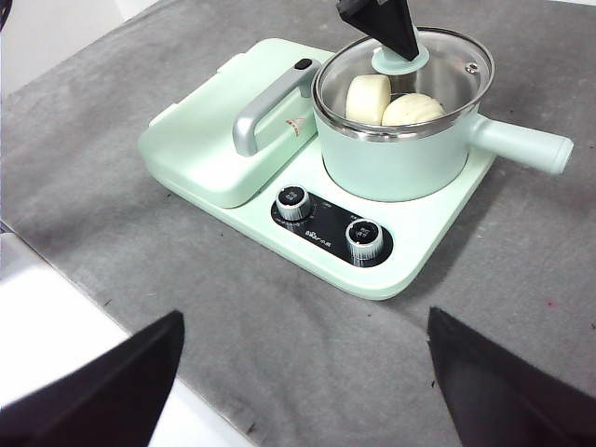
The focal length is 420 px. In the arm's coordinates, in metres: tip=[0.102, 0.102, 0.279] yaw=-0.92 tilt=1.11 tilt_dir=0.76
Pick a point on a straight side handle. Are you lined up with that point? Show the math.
Straight side handle: pixel (521, 143)
Going straight down, the gripper lands: below the image
Error right in the image: about 0.154 m
Error up in the image: about 0.225 m
Image right, in the arm's axes = (cos(yaw), sin(yaw)) = (cos(-0.92), sin(-0.92)) = (0.606, -0.796)
Image up, in the arm's axes = (-sin(yaw), cos(yaw)) = (0.796, 0.606)
Move = error right * image right + error up * image up = 0.154 * (0.606, -0.796) + 0.225 * (0.796, 0.606) = (0.272, 0.014) m
Goal = tip + move = (0.102, 0.102) + (0.272, 0.014) = (0.374, 0.116) m
Distance to move = sqrt(0.272^2 + 0.014^2) = 0.272 m
Lined up (within 0.02 m)? 0.272 >= 0.02, so no
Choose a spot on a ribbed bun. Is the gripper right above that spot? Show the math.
Ribbed bun: pixel (414, 109)
Going straight down, the gripper lands: below the image
Error right in the image: about 0.075 m
Error up in the image: about 0.278 m
Image right, in the arm's axes = (cos(yaw), sin(yaw)) = (cos(-0.92), sin(-0.92)) = (0.606, -0.796)
Image up, in the arm's axes = (-sin(yaw), cos(yaw)) = (0.796, 0.606)
Move = error right * image right + error up * image up = 0.075 * (0.606, -0.796) + 0.278 * (0.796, 0.606) = (0.267, 0.109) m
Goal = tip + move = (0.102, 0.102) + (0.267, 0.109) = (0.369, 0.211) m
Distance to move = sqrt(0.267^2 + 0.109^2) = 0.288 m
Lined up (within 0.02 m)? 0.288 >= 0.02, so no
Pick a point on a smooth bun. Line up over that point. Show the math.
Smooth bun: pixel (368, 98)
Going straight down, the gripper lands: below the image
Error right in the image: about 0.035 m
Error up in the image: about 0.307 m
Image right, in the arm's axes = (cos(yaw), sin(yaw)) = (cos(-0.92), sin(-0.92)) = (0.606, -0.796)
Image up, in the arm's axes = (-sin(yaw), cos(yaw)) = (0.796, 0.606)
Move = error right * image right + error up * image up = 0.035 * (0.606, -0.796) + 0.307 * (0.796, 0.606) = (0.266, 0.158) m
Goal = tip + move = (0.102, 0.102) + (0.266, 0.158) = (0.368, 0.260) m
Distance to move = sqrt(0.266^2 + 0.158^2) = 0.309 m
Already lined up (within 0.02 m)? 0.309 >= 0.02, so no
